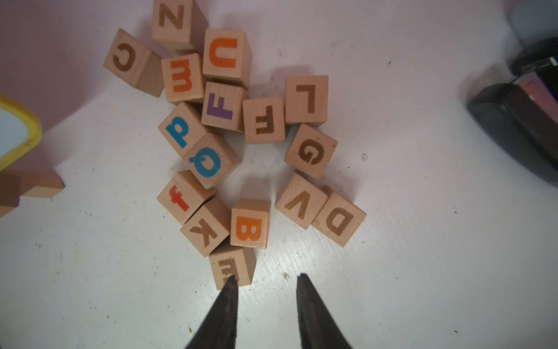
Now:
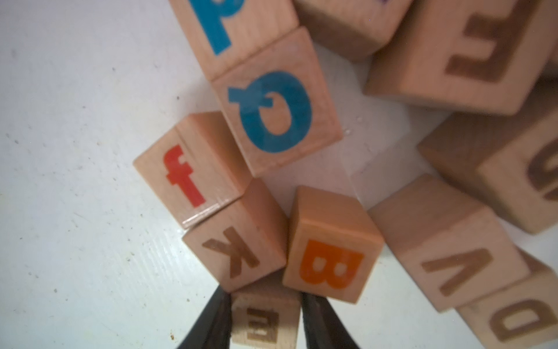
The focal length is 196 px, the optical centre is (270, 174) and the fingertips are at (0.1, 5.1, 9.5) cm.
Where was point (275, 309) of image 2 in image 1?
[231, 257]
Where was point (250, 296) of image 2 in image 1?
[217, 255]
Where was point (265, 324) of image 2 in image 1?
[230, 269]
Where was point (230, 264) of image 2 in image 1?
[203, 239]
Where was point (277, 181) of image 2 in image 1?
[227, 197]
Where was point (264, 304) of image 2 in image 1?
[226, 256]
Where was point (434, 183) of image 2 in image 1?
[292, 172]
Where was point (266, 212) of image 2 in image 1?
[218, 209]
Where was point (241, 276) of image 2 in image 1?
[209, 244]
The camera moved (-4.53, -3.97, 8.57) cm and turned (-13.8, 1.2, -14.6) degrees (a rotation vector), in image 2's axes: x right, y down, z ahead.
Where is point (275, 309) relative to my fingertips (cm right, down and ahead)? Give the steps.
Match in image 1: (231, 257)
Lens distortion: small
Without the rotation = (231, 257) rotated by (13.8, -1.2, 14.6) degrees = (216, 194)
Disparity in y = 194 − 309 = -115 px
Pixels from centre = 194 − 174 = 20 px
Depth = (focal length × move down − pixels from centre × move ahead) / disparity = (196 × (-3.97) − 20 × 8.57) / (-115) = (-778.12 − 171.4) / (-115) = -949.52 / (-115) = 8.3 cm
Right of the camera ≈ 0.2 cm
Down from the camera ≈ 5.3 cm
From the fingertips = (right, down, depth) − fingertips = (0.2, 5.3, 8.3) − (0.1, 5.1, 9.5) = (0.1, 0.2, -1.2) cm
Is that point where the fingertips would close? yes
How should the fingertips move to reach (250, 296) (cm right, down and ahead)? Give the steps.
Match in image 1: (217, 255)
Lens distortion: small
Without the rotation = (217, 255) rotated by (13.8, -1.2, 14.6) degrees = (204, 189)
Disparity in y = 189 − 296 = -107 px
Pixels from centre = 189 − 174 = 15 px
Depth = (focal length × move down − pixels from centre × move ahead) / disparity = (196 × (-3.97) − 15 × 8.57) / (-107) = (-778.12 − 128.55) / (-107) = -906.67 / (-107) = 8.5 cm
Right of the camera ≈ -0.9 cm
Down from the camera ≈ 5.0 cm
From the fingertips = (right, down, depth) − fingertips = (-0.9, 5.0, 8.5) − (0.1, 5.1, 9.5) = (-1.0, -0.1, -1.0) cm
Is that point where the fingertips would close? yes
